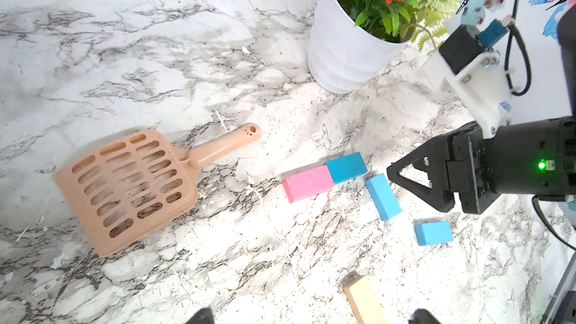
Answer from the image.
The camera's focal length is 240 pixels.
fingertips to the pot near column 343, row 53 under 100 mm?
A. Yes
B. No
B
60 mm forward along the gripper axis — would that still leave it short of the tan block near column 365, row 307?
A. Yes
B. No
A
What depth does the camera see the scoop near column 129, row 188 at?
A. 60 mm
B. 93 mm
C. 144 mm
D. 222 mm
D
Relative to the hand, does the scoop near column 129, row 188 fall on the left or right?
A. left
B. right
A
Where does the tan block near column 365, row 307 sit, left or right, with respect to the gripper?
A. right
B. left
A
